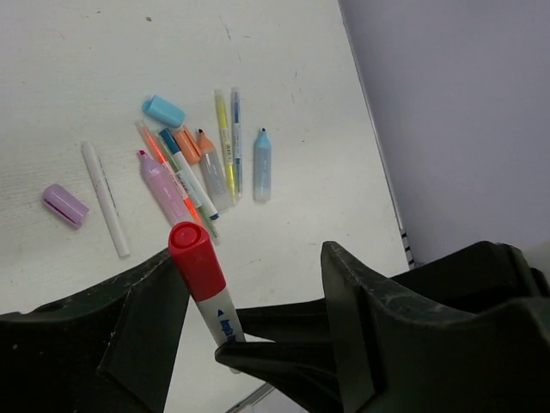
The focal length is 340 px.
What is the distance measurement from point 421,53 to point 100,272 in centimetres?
61.8

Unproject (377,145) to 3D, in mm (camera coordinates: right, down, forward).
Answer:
(215, -126, 662)

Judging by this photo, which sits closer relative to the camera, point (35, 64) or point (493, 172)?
point (35, 64)

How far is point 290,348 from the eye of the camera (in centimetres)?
14.3

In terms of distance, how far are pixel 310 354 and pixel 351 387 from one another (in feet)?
0.14

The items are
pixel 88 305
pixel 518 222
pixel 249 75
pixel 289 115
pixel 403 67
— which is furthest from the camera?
pixel 403 67

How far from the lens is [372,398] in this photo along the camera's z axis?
7.9 cm

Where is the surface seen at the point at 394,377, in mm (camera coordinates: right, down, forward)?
(24, 32, 65)

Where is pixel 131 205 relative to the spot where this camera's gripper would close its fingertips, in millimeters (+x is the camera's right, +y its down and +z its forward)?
(-144, -22, 217)

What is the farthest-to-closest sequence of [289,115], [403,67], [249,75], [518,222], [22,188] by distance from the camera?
[403,67] > [518,222] > [289,115] > [249,75] > [22,188]

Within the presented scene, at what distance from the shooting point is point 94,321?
0.07 meters

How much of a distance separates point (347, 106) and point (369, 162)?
11.1 centimetres

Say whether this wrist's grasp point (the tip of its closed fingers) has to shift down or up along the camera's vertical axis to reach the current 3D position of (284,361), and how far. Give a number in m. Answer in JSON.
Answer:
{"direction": "down", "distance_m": 0.047}

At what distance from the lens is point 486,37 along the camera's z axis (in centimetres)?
52.4

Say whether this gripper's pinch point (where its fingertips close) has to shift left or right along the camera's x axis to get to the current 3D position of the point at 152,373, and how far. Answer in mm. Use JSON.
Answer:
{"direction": "left", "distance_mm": 30}

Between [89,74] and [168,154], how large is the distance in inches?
4.49

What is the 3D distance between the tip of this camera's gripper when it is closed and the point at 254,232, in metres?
0.31

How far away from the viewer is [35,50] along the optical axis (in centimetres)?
32.7

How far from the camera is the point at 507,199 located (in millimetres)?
566

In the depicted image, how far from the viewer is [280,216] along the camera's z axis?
0.49 metres

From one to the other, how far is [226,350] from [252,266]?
30.4 centimetres

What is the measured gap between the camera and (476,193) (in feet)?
1.96

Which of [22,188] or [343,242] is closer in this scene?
[22,188]

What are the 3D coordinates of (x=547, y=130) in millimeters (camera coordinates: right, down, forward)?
(420, -119, 502)

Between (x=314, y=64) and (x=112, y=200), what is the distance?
1.326ft

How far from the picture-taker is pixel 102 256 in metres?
0.34

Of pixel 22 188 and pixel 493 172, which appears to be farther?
pixel 493 172
